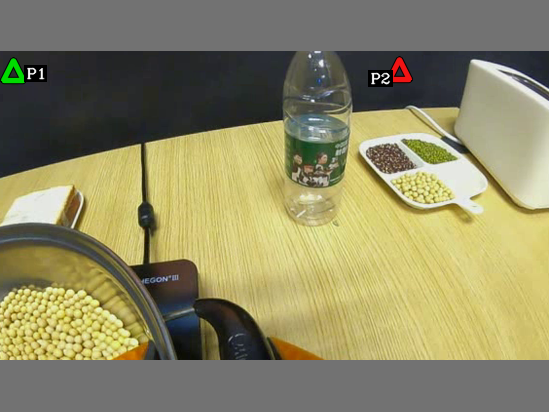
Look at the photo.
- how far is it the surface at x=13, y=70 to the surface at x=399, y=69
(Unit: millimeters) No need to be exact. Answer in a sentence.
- The segment joining the surface at x=13, y=70 and the surface at x=399, y=69 has a length of 739 mm.
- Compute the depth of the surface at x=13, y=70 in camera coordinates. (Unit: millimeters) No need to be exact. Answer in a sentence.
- The picture puts the surface at x=13, y=70 at a depth of 340 mm.
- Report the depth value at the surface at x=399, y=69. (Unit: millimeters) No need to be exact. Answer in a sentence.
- Looking through the camera, the surface at x=399, y=69 is about 563 mm away.
